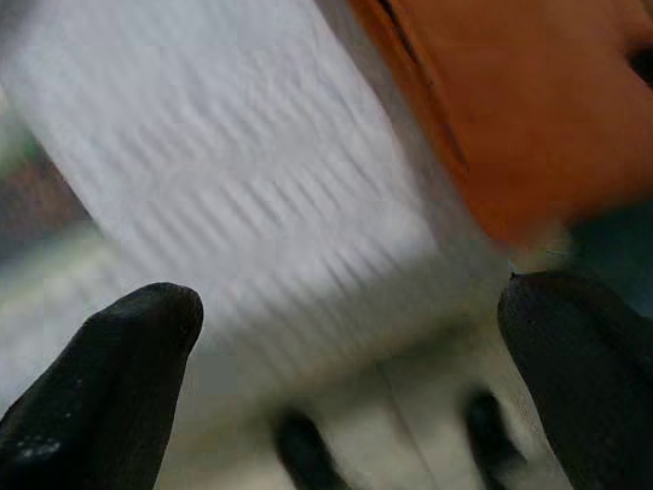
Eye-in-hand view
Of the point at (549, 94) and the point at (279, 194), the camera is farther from the point at (279, 194).
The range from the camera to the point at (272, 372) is 38 cm.
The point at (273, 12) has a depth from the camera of 42 cm.
